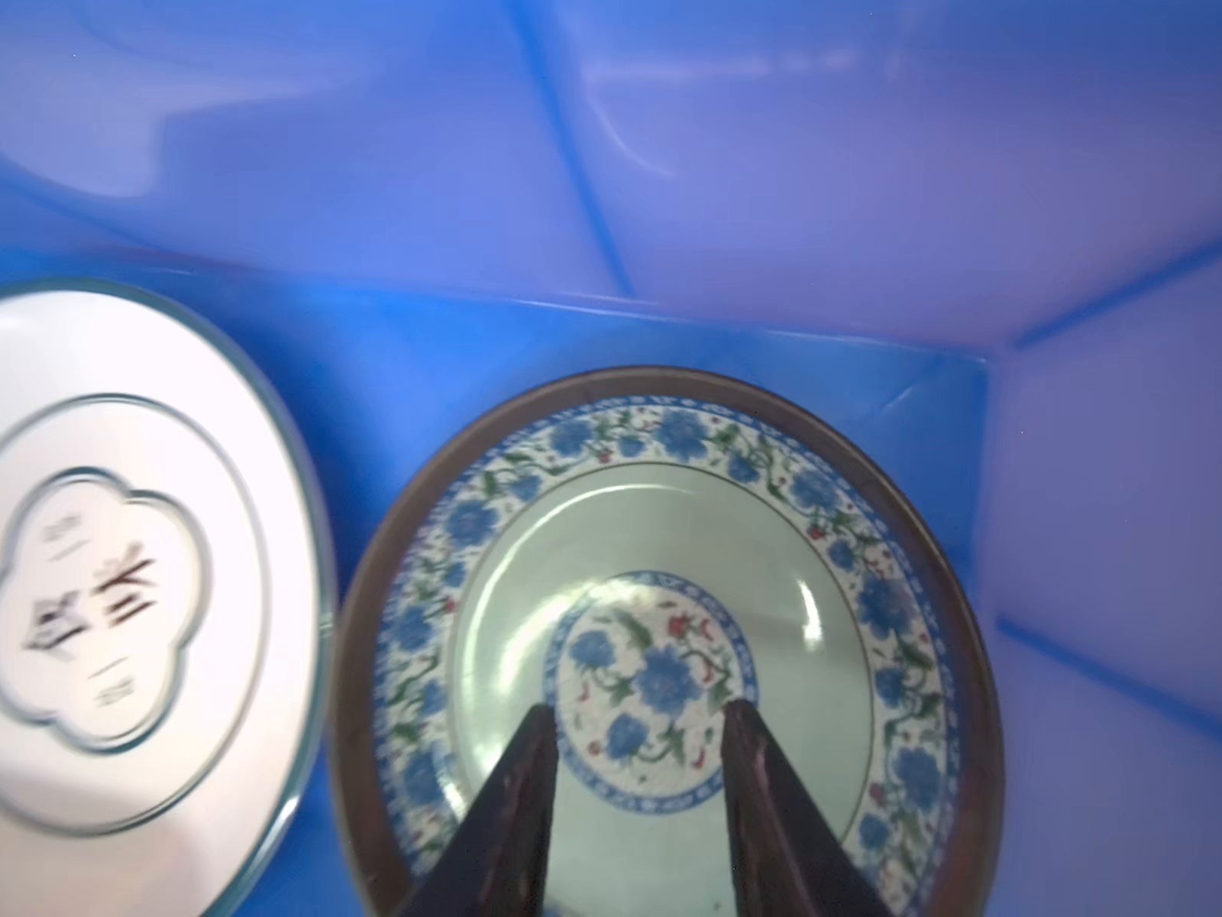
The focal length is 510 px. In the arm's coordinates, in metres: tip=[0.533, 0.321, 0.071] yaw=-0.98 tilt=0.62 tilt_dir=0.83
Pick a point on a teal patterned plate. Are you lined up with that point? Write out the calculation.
Teal patterned plate: at (690, 524)
Going straight down, the gripper lands at: (654, 674)
Offset right in the image ≈ 0.010 m
Offset up in the image ≈ 0.034 m
Image right, in the arm's axes = (cos(yaw), sin(yaw)) = (cos(-0.98), sin(-0.98)) = (0.557, -0.830)
Image up, in the arm's axes = (-sin(yaw), cos(yaw)) = (0.830, 0.557)
Move = offset right × image right + offset up × image up = 0.010 × (0.557, -0.830) + 0.034 × (0.830, 0.557) = (0.034, 0.011) m
Goal = tip + move = (0.533, 0.321) + (0.034, 0.011) = (0.567, 0.332) m
Length of the move = √(0.034² + 0.011²) = 0.036 m
Lined up (within 0.02 m)? 0.036 ≥ 0.02, so no
